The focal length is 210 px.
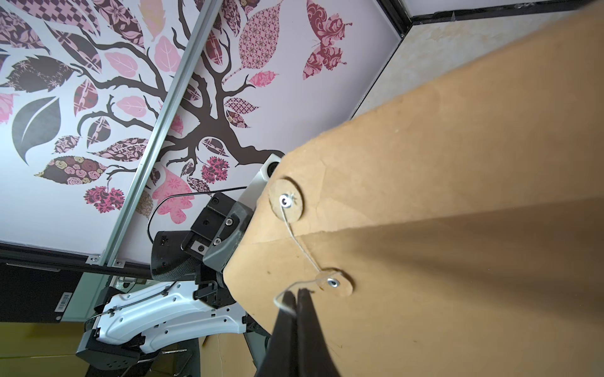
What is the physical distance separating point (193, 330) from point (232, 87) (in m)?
0.521

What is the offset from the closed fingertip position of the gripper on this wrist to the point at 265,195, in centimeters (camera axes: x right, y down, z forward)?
(-1.9, -4.2, 3.4)

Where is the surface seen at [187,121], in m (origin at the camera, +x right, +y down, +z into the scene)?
(-0.281, -0.146, 0.555)

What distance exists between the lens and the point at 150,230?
65.0 cm

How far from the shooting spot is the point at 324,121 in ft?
2.281

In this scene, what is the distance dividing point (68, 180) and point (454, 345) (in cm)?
76.4

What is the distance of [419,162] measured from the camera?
0.062m

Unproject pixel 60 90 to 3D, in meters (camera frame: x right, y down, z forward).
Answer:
(-0.492, -0.178, 0.443)

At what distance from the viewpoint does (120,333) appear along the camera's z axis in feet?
1.056

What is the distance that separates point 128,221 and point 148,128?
0.254 m

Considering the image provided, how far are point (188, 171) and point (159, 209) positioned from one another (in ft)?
0.474

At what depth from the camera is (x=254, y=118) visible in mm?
613

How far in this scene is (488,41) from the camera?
0.414 meters

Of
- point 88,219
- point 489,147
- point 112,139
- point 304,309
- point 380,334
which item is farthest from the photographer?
point 88,219

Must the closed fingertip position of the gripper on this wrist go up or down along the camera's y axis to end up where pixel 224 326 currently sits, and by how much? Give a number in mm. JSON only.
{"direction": "down", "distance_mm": 220}

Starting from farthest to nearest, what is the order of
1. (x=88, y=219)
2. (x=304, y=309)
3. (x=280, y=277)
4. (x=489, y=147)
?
(x=88, y=219), (x=280, y=277), (x=304, y=309), (x=489, y=147)

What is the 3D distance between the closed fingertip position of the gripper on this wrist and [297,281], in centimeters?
3.8

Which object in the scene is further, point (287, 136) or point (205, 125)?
point (287, 136)

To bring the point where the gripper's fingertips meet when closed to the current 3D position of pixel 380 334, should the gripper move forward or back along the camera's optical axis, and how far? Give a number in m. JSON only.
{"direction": "forward", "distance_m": 0.024}

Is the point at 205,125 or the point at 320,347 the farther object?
the point at 205,125

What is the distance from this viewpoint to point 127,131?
1.698 ft

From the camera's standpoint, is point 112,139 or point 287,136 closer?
point 112,139

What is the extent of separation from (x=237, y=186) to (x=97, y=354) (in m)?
0.448

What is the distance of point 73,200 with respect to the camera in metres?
0.543

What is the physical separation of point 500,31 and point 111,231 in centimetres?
101.7

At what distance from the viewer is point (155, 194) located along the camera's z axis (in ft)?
1.998

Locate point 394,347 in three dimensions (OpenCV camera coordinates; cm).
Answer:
(5.8, 9.1, 12.3)
